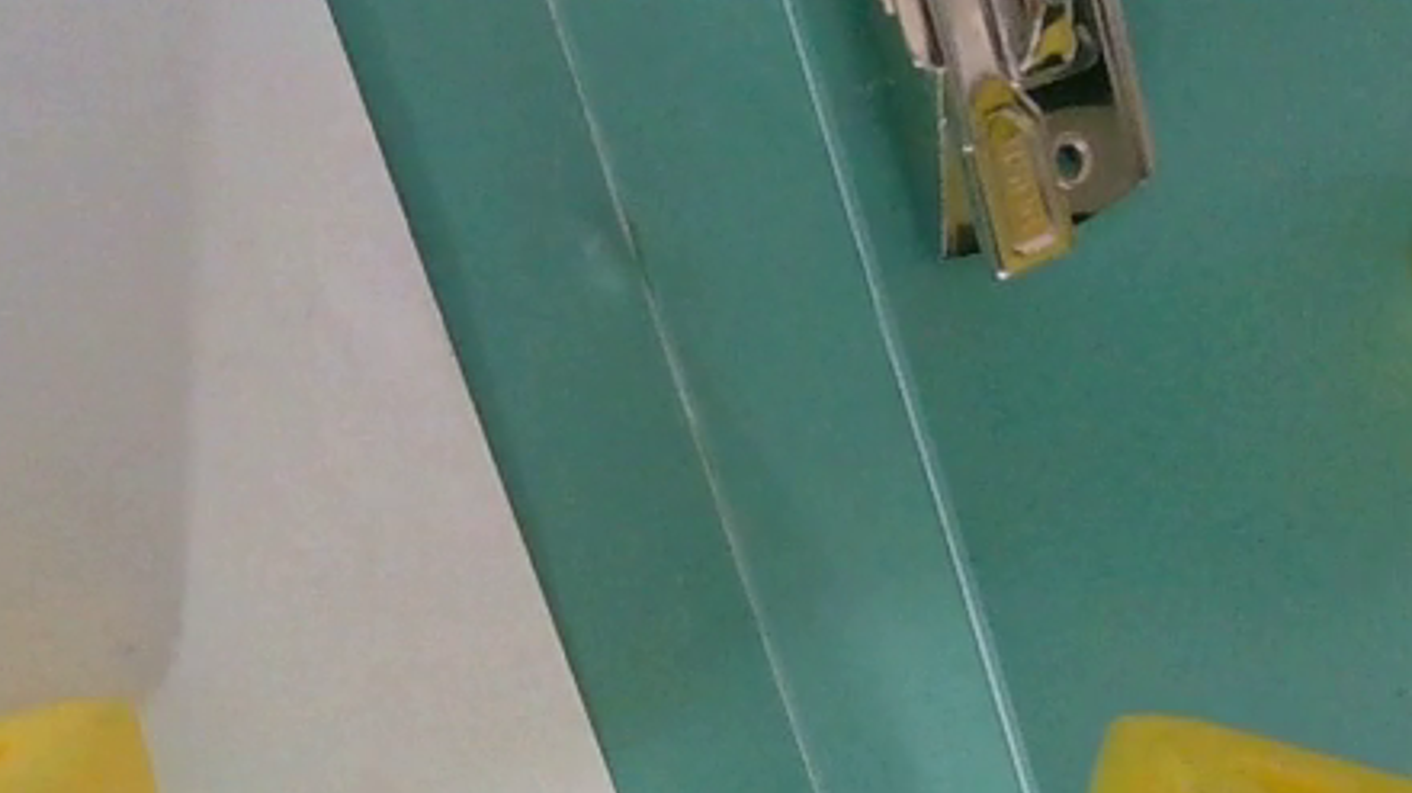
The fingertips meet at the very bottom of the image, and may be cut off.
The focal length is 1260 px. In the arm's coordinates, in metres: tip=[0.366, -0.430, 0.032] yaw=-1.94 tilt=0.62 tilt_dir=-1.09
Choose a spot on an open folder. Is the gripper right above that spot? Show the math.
Open folder: at (1323, 36)
Spot straight below the gripper: (545, 710)
Error right in the image ≈ 0.090 m
Error up in the image ≈ 0.066 m
Image right, in the arm's axes = (cos(yaw), sin(yaw)) = (cos(-1.94), sin(-1.94)) = (-0.361, -0.933)
Image up, in the arm's axes = (-sin(yaw), cos(yaw)) = (0.933, -0.361)
Move = error right · image right + error up · image up = 0.090 · (-0.361, -0.933) + 0.066 · (0.933, -0.361) = (0.029, -0.108) m
Goal = tip + move = (0.366, -0.430) + (0.029, -0.108) = (0.395, -0.538) m
Distance to move = √(0.029² + (-0.108)²) = 0.112 m
Lined up (within 0.02 m)? 0.112 ≥ 0.02, so no
